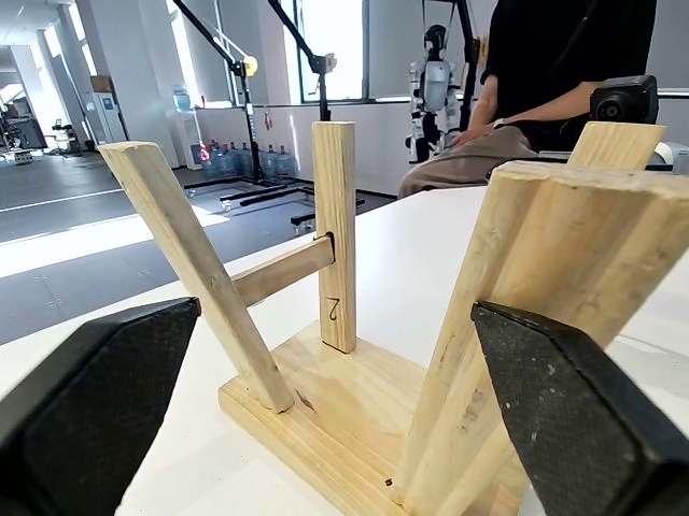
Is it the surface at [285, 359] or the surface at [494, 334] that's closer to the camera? surface at [494, 334]
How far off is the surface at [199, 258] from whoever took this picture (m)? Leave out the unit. 0.171
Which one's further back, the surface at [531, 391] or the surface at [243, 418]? surface at [243, 418]
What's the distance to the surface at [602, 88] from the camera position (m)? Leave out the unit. 0.240
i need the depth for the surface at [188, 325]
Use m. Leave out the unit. 0.093
